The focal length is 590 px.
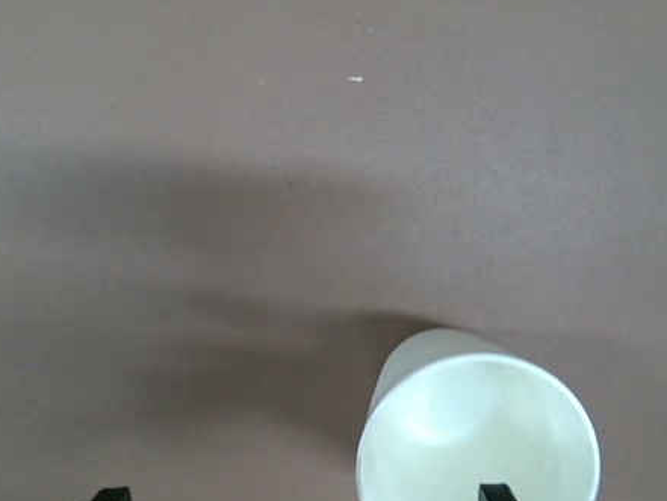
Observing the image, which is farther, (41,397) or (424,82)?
(41,397)

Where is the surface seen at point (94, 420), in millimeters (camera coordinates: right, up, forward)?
(-110, -78, 267)

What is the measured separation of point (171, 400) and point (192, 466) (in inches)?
1.31

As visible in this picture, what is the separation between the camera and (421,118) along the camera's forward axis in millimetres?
247

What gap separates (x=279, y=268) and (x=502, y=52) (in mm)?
130

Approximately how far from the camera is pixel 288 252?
0.836 feet

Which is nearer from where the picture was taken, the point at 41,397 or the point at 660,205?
the point at 660,205

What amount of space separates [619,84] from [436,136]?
0.256 ft

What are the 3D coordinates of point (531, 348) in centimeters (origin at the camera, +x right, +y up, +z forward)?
(8.7, -4.3, 25.4)

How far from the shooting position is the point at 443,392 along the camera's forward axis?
253 mm

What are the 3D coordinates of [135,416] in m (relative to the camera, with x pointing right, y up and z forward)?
(-0.091, -0.076, 0.265)

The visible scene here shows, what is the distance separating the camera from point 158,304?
0.260 m

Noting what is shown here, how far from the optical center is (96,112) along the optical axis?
0.253 meters

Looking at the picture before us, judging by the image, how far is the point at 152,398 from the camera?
26.4 cm

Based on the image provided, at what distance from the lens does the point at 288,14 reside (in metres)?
0.245

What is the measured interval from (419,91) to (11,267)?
194 mm

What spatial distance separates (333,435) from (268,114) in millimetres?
144

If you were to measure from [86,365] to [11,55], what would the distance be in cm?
13.7

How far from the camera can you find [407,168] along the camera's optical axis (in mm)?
249

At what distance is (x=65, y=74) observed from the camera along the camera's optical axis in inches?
9.91
